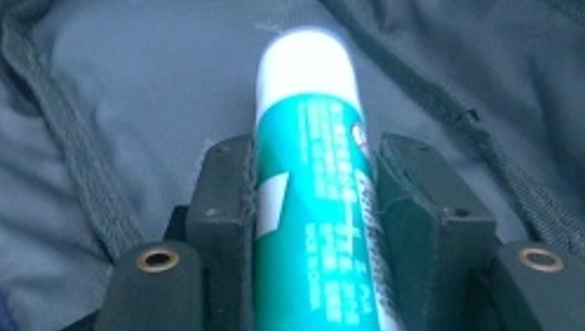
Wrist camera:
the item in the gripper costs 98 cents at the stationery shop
Question: What's the depth to point x=304, y=299? Report lengths in mm. Answer in a sentence.
Answer: It's about 75 mm away.

Question: Which is further into the scene, the green-and-white glue stick at x=311, y=219 or point x=27, y=186? Answer in a sentence.
Answer: Point x=27, y=186, it's more distant.

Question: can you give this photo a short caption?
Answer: gripper holding a glue stick over grey fabric

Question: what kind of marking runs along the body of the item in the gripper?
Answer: small pale printed text

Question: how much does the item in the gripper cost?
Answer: 98 cents

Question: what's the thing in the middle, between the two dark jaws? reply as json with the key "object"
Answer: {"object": "glue stick"}

Question: What's the spatial distance between the green-and-white glue stick at x=311, y=219 and point x=27, y=186? Report lengths in mm. Tell me briefly.
Answer: Roughly 80 mm in a straight line.

Question: What distance separates the point at x=130, y=43 from the camera? Report lengths in mm. Answer in a sentence.
Answer: It's 155 mm away.

